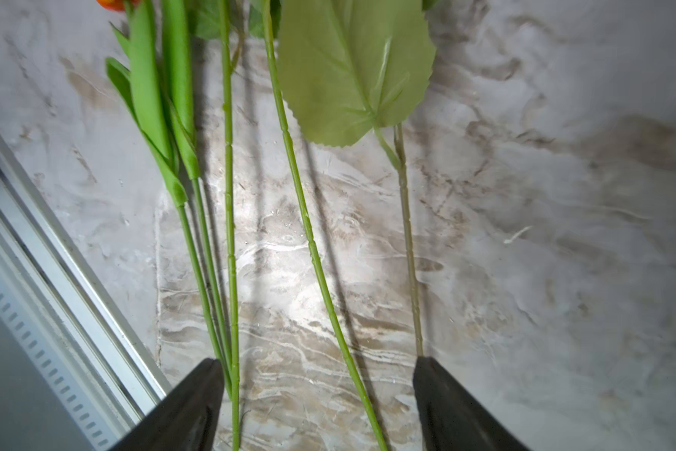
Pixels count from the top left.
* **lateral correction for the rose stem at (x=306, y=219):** left
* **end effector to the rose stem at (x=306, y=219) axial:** 9.1 cm
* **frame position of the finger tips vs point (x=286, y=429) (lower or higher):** higher
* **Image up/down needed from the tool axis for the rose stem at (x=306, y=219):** up
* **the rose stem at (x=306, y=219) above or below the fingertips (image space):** above
